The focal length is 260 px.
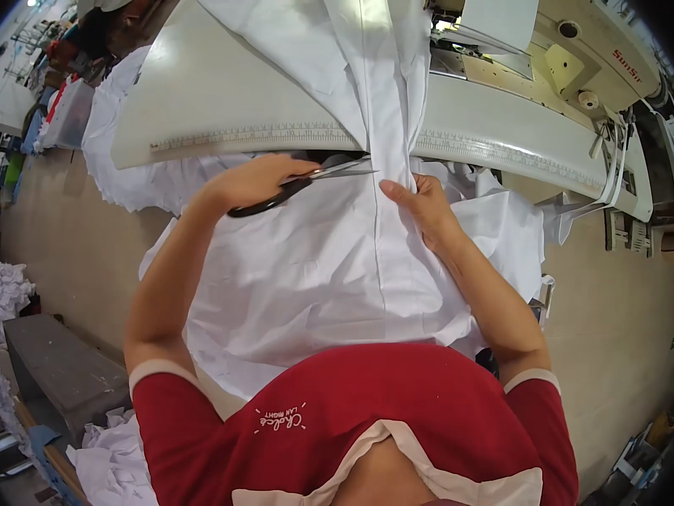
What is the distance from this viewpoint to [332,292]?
1.199ft

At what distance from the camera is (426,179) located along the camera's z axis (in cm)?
30.6

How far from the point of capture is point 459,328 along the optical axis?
28.8 cm

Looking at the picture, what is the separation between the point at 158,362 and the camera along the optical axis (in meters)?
0.21

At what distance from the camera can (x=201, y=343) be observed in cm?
51.6

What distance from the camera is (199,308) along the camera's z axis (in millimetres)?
383

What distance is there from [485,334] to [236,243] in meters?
0.39

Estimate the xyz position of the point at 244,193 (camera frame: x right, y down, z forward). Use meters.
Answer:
(-0.094, -0.061, 0.249)

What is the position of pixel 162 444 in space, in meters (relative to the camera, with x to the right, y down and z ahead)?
(-0.144, 0.162, 0.136)

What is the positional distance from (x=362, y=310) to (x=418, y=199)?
0.15 metres

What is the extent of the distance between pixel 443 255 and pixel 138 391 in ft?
1.26

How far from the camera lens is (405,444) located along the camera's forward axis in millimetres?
158

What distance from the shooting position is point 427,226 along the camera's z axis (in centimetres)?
29.3

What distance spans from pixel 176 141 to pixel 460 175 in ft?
1.61

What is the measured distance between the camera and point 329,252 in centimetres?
35.0

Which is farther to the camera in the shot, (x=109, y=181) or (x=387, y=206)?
(x=109, y=181)

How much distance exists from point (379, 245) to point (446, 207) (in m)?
0.11

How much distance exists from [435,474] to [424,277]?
10.09 inches

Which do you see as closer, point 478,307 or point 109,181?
point 478,307

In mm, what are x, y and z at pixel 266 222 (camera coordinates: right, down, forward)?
(-109, -48, 391)
